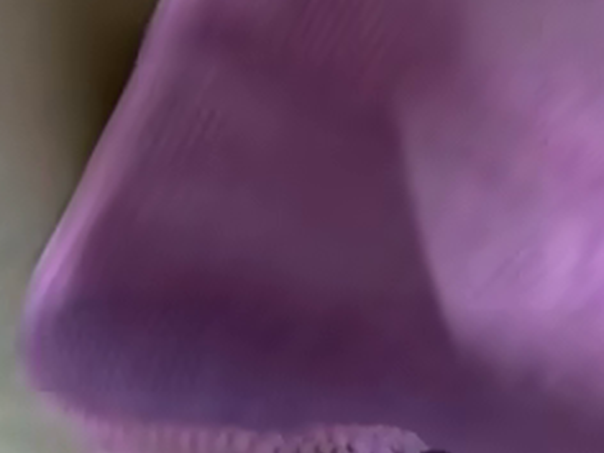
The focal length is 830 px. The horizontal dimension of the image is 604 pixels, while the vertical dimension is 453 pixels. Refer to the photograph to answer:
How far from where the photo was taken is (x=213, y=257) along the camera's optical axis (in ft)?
0.47

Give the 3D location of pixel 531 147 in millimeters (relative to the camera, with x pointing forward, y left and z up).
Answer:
(156, -44, 15)

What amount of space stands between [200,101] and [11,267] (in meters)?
0.04

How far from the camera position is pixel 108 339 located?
0.14 m

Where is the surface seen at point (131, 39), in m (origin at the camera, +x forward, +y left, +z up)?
(0.135, 0.027, 0.030)

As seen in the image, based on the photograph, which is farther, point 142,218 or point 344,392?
point 344,392

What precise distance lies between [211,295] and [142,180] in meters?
0.02

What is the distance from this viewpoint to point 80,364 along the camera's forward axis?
144 mm

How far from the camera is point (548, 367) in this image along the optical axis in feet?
0.56

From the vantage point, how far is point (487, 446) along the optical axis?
0.17 meters

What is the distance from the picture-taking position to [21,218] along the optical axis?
0.14 m

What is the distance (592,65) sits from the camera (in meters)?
0.15

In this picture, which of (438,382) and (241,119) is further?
(438,382)

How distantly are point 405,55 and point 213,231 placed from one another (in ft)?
0.15

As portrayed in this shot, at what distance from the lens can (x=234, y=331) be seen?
0.15 meters

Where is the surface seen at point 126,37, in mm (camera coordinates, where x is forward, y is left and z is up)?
(134, 27, 30)

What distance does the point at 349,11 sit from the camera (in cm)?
14.0

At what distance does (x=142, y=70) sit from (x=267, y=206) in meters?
0.03

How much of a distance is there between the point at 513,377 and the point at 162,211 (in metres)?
0.08

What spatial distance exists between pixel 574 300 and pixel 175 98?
9.0 cm
